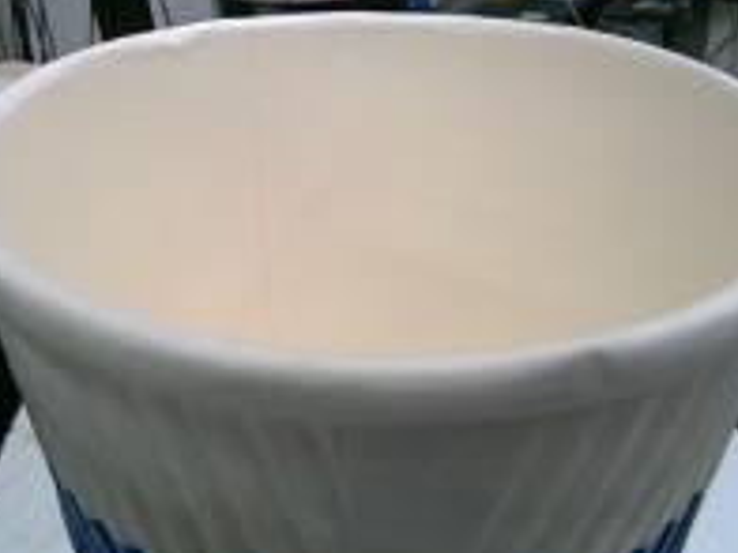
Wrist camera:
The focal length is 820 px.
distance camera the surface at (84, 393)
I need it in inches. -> Roughly 2.2 inches.
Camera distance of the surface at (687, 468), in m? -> Depth: 0.065 metres.
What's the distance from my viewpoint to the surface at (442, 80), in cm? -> I'd estimate 10.5 centimetres.
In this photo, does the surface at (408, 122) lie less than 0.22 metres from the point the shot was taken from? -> yes
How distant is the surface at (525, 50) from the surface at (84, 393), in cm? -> That's roughly 7.1 centimetres.
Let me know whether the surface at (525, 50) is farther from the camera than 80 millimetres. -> yes
